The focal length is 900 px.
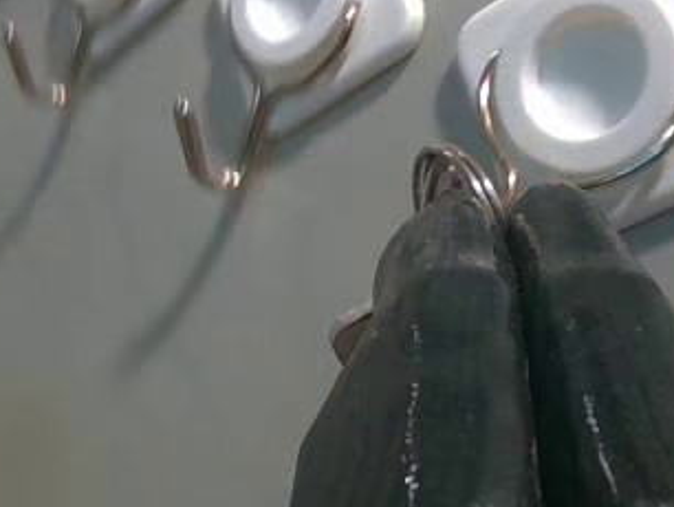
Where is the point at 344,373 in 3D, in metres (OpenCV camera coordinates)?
(0.001, 0.009, 0.070)

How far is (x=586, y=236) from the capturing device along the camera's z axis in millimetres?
82

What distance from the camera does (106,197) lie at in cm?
21.1

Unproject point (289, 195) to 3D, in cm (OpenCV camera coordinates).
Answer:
(-0.9, -1.1, 17.3)

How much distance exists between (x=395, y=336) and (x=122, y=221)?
0.487 feet

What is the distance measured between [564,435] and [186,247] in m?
0.14

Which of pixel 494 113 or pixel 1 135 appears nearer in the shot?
pixel 494 113

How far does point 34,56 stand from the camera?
237 mm

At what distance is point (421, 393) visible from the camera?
6.3 centimetres

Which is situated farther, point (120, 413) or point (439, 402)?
point (120, 413)

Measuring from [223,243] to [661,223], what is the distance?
9.2cm

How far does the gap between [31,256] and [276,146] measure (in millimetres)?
86

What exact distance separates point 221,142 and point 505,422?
0.13 m

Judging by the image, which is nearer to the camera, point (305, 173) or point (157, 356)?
point (305, 173)

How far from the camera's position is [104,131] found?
0.21 meters

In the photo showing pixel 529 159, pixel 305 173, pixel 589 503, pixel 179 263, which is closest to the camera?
pixel 589 503

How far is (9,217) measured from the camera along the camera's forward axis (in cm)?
23.9

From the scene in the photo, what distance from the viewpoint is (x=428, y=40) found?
6.00 inches

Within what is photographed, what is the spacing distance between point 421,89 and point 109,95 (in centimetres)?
9.1

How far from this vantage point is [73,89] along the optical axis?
223mm

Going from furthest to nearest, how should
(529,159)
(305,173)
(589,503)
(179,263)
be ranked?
(179,263)
(305,173)
(529,159)
(589,503)

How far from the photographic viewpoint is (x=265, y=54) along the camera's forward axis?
6.65 inches

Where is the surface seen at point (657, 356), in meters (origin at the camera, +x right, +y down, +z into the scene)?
(0.024, 0.008, 0.065)
